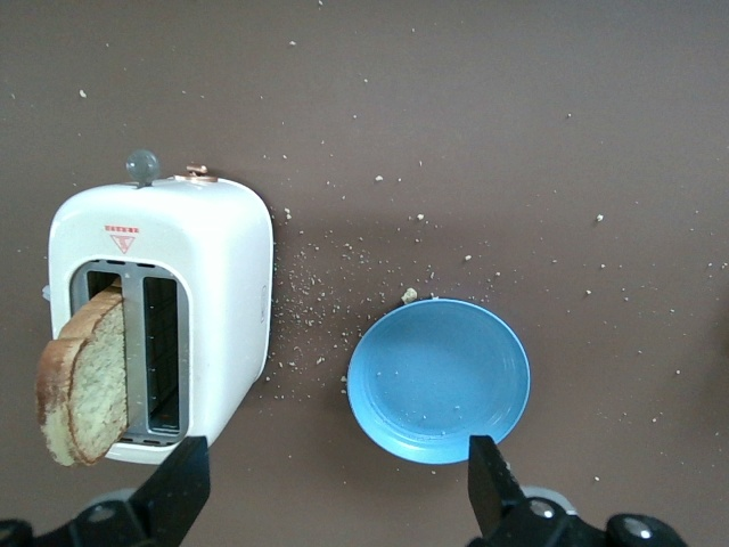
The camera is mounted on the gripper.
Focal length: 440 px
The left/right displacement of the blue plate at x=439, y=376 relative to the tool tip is 89 millimetres to the right.
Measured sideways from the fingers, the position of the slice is 170 millimetres to the left.
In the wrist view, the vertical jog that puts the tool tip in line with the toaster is 75 millimetres up.
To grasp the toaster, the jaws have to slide left.
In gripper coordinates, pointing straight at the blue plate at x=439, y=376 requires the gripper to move down.
